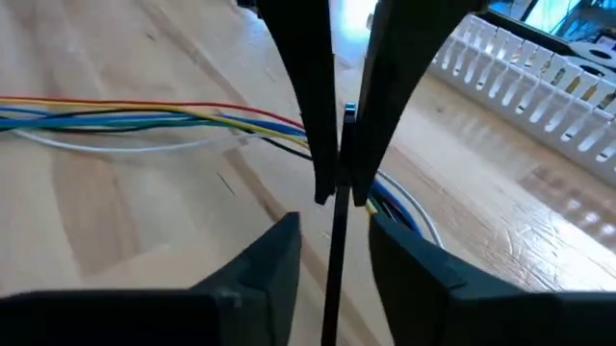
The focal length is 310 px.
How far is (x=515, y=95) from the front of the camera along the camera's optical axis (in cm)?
27.6

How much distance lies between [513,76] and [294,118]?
197 millimetres

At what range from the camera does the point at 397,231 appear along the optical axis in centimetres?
8.8

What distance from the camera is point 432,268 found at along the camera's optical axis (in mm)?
66

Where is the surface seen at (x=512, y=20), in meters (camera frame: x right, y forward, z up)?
(0.312, 0.474, 0.235)

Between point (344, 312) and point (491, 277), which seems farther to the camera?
point (344, 312)

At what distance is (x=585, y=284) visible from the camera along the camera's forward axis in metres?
0.18

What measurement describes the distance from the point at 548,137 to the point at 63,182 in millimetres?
358

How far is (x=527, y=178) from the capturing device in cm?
23.6

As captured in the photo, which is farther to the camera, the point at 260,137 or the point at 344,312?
the point at 260,137

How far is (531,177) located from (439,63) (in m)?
0.15

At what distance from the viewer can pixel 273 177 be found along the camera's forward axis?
195 mm

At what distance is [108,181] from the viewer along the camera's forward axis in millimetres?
174

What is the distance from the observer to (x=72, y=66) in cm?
24.3

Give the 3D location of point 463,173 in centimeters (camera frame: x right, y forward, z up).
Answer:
(11.3, 22.8, 0.0)

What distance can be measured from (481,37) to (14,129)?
395mm

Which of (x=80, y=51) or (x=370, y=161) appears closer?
(x=370, y=161)
